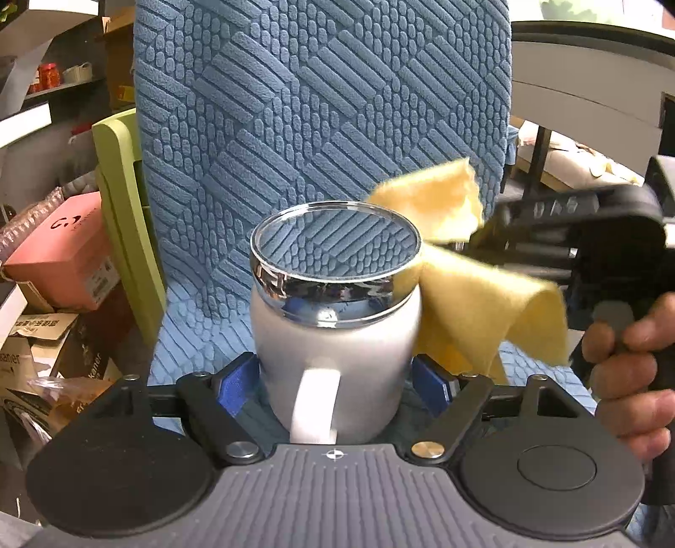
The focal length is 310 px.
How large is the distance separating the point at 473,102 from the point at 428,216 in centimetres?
16.1

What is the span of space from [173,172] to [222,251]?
0.08m

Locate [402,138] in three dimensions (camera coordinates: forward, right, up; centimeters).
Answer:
(25.0, 5.9, 12.5)

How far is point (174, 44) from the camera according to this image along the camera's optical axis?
0.563 ft

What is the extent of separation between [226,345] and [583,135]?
0.52m

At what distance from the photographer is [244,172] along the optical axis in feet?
0.76

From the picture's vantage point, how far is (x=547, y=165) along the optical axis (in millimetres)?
1415

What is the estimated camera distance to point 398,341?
0.363 ft

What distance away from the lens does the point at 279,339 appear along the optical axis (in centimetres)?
10.8

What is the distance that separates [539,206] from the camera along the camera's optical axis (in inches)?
4.70

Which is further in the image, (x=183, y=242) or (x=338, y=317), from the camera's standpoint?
(x=183, y=242)

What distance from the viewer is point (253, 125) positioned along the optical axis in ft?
0.71

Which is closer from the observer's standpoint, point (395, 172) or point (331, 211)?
point (331, 211)

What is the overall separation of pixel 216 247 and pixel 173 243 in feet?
0.15

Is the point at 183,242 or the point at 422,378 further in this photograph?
the point at 183,242

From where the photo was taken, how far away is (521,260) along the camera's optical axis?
0.470 ft

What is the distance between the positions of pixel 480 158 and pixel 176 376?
33.1 cm

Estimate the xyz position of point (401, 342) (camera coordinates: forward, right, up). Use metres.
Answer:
(0.112, 0.024, -0.022)

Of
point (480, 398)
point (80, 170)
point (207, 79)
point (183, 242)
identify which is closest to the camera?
point (480, 398)

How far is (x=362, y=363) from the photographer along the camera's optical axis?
0.352 ft

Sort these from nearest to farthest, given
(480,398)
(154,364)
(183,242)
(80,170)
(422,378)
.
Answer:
(480,398), (422,378), (154,364), (183,242), (80,170)

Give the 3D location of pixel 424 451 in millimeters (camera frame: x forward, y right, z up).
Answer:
(61, 20, -37)

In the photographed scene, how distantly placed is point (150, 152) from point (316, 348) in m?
0.22
